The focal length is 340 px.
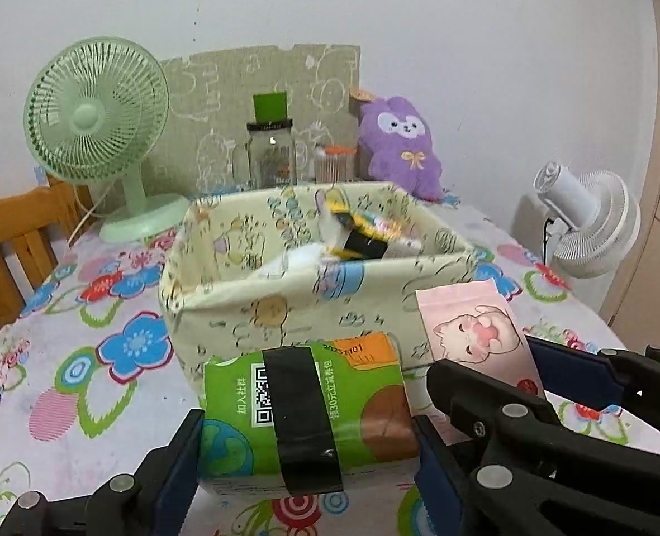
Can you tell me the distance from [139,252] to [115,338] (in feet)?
0.624

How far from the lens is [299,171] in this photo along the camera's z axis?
2.230ft

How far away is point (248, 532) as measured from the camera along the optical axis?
0.471 ft

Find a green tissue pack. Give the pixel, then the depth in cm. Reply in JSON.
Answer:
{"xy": [303, 416], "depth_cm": 10.1}

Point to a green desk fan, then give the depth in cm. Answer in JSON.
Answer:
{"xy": [101, 120], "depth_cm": 34.3}

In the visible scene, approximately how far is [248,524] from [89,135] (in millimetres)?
464

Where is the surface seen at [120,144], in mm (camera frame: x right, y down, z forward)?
(-271, -179, 379)

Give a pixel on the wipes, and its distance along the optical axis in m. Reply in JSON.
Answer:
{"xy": [476, 338], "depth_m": 0.127}

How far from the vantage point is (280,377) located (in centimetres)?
11.2

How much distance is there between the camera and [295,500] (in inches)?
6.41

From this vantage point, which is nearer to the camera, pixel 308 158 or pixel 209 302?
pixel 209 302

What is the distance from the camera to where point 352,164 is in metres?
0.690

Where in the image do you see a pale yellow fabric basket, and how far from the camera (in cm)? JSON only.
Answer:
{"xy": [247, 321], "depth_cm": 18.8}

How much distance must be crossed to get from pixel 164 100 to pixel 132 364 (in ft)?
1.132

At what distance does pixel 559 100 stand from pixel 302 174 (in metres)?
0.720

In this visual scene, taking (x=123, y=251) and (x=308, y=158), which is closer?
(x=123, y=251)

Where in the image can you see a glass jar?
(272,154)

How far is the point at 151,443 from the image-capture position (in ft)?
0.621

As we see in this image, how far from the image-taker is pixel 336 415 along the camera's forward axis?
0.334 feet

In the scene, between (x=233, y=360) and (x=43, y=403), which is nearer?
(x=233, y=360)

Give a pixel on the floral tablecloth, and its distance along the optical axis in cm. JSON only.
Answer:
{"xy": [79, 439], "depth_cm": 18.3}

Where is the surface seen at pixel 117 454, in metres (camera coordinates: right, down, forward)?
(-0.147, 0.123, 0.178)

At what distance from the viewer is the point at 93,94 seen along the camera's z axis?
32.0 centimetres
